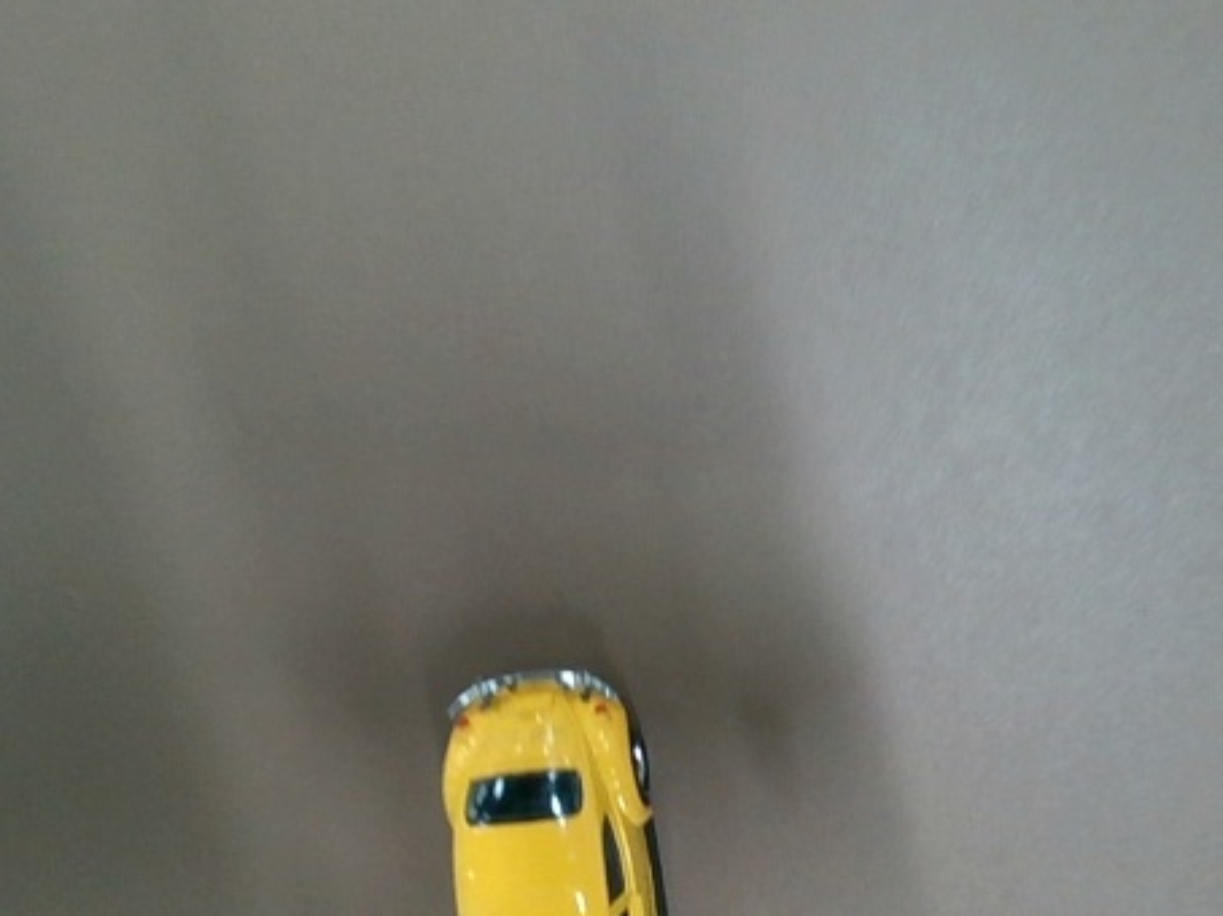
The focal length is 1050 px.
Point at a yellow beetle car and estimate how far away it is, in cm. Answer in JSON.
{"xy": [561, 893], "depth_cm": 22.4}
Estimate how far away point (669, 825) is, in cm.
25.7
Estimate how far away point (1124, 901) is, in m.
0.25
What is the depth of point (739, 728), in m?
0.25
